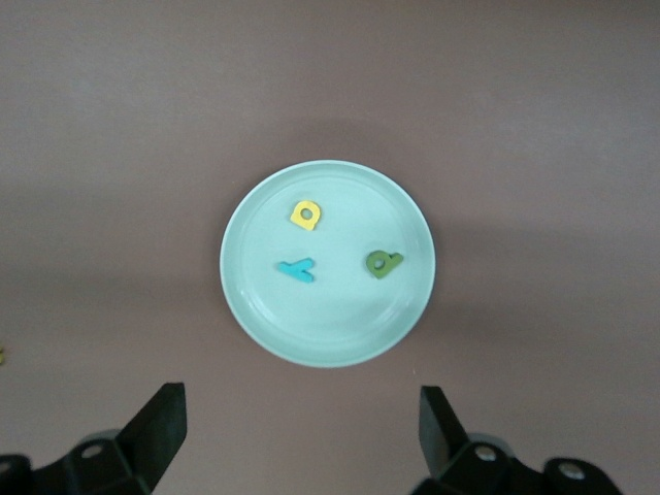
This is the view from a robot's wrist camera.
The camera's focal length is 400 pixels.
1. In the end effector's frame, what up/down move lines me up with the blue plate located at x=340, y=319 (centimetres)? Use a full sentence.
The gripper's vertical error to the blue plate located at x=340, y=319, expressed in its own frame, is 3.8 cm down.
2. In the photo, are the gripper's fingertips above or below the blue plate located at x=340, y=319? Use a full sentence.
The gripper's fingertips appear below the blue plate located at x=340, y=319 in the photo.
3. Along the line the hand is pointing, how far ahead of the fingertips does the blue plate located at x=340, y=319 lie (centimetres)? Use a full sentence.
Moving straight along its axis, the tool tip reaches the level of the blue plate located at x=340, y=319 after 23.4 cm.
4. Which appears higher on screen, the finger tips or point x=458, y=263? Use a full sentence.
Point x=458, y=263 is higher in the picture.
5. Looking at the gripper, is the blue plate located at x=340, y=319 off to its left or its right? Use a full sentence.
With respect to the fingers, the blue plate located at x=340, y=319 is located on the right.
